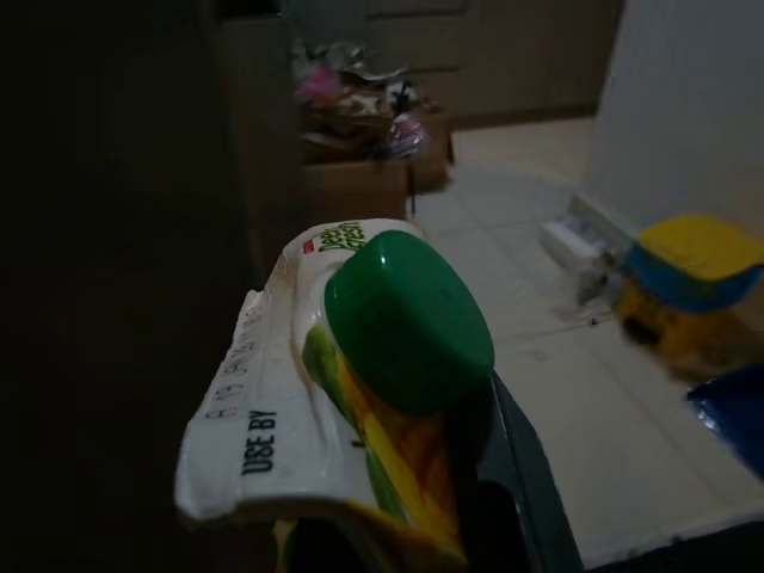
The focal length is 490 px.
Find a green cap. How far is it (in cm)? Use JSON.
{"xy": [410, 328], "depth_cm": 6.7}
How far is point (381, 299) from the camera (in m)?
0.068
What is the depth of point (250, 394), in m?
0.067
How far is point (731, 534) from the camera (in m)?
0.834
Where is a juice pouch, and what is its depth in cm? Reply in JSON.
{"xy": [290, 438], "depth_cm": 6.3}
